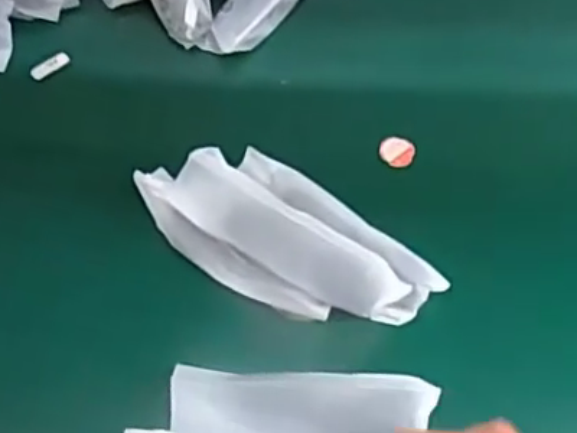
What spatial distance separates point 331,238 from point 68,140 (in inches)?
9.50

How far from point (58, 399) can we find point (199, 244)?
0.654ft

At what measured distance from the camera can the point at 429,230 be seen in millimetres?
731

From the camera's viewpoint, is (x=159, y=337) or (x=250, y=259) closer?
(x=250, y=259)

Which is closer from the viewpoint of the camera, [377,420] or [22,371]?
[377,420]

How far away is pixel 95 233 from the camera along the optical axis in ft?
2.158

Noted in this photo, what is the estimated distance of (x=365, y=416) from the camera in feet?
1.622

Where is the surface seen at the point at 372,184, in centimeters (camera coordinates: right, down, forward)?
(7.4, -2.9, 73.6)

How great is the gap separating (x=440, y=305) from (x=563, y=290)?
3.78 inches

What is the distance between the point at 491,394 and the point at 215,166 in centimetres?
30.1

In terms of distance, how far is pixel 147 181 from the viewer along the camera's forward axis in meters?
0.537

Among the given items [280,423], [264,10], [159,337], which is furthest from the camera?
[159,337]

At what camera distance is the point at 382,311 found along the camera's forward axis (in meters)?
0.526

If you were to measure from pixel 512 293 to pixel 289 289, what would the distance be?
0.795 feet

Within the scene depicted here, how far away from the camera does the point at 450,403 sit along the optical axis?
0.672m

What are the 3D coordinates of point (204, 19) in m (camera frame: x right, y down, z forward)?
(-0.063, -0.147, 0.614)

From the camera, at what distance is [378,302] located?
1.702 ft

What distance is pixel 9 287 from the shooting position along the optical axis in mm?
619

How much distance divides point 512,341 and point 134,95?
35.7 centimetres

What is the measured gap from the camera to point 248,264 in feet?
1.760

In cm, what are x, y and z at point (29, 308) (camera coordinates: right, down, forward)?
(-19.9, 7.1, 63.0)

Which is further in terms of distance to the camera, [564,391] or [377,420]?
[564,391]

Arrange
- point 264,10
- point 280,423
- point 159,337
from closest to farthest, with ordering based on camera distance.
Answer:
point 280,423
point 264,10
point 159,337
